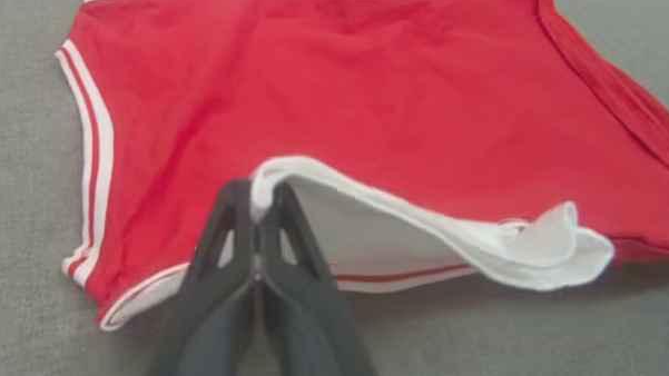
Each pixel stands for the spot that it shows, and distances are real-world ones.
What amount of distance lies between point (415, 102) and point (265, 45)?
0.110 meters

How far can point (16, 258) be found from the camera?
0.776 ft

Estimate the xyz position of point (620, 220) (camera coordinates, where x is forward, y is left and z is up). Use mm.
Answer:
(334, -162, -18)

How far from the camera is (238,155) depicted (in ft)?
0.983

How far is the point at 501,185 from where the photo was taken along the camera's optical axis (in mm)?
341

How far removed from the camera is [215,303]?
0.076m

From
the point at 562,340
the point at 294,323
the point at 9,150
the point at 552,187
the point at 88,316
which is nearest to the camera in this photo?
the point at 294,323

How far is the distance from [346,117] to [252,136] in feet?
0.215

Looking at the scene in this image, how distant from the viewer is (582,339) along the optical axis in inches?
11.87

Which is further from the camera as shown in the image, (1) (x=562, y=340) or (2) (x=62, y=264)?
(1) (x=562, y=340)

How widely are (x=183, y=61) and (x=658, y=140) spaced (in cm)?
32.9

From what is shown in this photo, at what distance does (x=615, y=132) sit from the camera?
0.400 metres

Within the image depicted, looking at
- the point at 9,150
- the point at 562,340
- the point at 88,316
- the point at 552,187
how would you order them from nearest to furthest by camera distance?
the point at 88,316 → the point at 9,150 → the point at 562,340 → the point at 552,187

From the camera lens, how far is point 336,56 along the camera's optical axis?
0.380m

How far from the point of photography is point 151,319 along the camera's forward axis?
0.237 m

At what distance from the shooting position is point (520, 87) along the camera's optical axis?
404 millimetres

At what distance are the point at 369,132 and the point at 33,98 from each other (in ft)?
0.659

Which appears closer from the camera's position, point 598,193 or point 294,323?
point 294,323

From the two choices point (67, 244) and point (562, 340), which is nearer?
point (67, 244)

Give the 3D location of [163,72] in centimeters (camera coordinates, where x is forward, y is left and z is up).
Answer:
(32.2, 10.5, 7.1)

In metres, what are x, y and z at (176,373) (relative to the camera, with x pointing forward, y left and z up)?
(0.065, 0.019, -0.022)

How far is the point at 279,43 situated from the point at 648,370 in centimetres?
28.7

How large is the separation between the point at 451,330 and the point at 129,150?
18.7 cm
